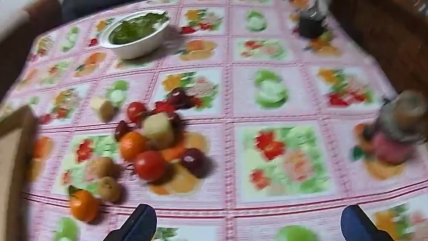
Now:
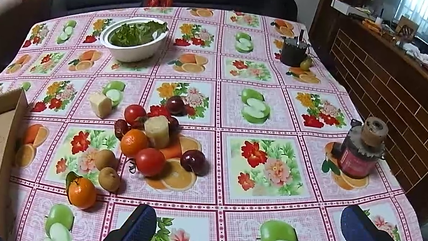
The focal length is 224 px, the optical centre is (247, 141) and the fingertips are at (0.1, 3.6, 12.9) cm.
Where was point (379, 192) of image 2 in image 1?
[417, 181]
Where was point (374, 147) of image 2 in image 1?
[410, 128]
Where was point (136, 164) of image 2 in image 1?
[135, 169]
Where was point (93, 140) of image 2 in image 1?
[97, 147]
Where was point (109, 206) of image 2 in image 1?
[112, 217]
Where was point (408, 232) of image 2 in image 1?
out of view
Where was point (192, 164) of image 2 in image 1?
[190, 165]
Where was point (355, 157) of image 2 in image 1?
[388, 141]
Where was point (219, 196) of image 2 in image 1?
[228, 199]
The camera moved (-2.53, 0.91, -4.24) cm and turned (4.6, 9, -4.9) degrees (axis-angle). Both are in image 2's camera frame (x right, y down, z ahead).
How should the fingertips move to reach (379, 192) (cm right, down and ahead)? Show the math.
Match in image 1: (417, 181)
Lens distortion: too large to triangulate
Depth by eye ≈ 28.1 cm
Right of the camera ≈ 19.4 cm
Down from the camera ≈ 7.4 cm
Offset = (right, down, depth) − fingertips = (19.4, 7.4, 28.1) − (0.1, 3.6, 12.9) = (19.3, 3.8, 15.2) cm
Between the fingers? no
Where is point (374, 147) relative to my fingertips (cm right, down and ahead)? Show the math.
Match in image 1: (410, 128)
Lens distortion: too large to triangulate
Depth by eye ≈ 26.5 cm
Right of the camera ≈ 16.9 cm
Down from the camera ≈ 0.8 cm
Offset = (right, down, depth) − fingertips = (16.9, 0.8, 26.5) − (0.1, 3.6, 12.9) = (16.8, -2.8, 13.6) cm
Between the fingers? no
